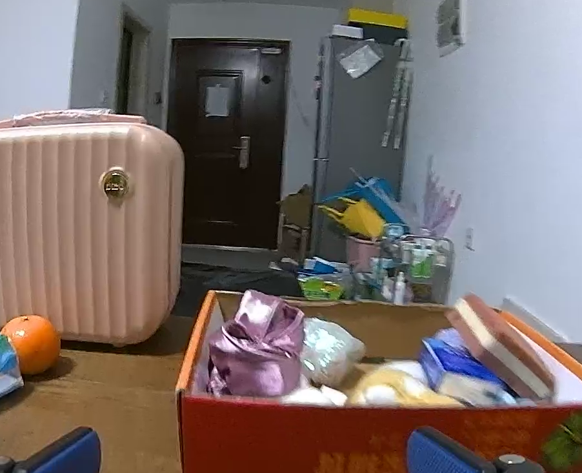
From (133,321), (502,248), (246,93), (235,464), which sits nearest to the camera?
(235,464)

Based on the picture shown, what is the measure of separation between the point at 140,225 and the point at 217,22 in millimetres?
4604

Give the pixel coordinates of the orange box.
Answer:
(362, 437)

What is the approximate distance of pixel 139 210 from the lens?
0.450 meters

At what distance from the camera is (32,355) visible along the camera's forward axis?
0.391 m

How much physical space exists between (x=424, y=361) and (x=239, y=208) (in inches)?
177.84

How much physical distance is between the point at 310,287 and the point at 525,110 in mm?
1619

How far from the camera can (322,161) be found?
3024mm

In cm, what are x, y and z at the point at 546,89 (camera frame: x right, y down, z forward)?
(79.3, -48.4, 131.3)

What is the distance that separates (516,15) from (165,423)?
5.699 feet

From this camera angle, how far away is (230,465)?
27.7 cm

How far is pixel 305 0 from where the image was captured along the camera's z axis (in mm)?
4367

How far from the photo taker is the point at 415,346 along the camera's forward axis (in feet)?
1.670

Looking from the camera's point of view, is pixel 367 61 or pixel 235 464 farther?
pixel 367 61

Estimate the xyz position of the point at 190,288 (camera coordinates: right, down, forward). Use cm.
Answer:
(-28.0, 14.2, 131.6)

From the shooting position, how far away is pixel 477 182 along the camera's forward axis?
1.851m

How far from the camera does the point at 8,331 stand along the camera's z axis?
0.392m

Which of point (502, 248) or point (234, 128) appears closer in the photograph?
point (502, 248)
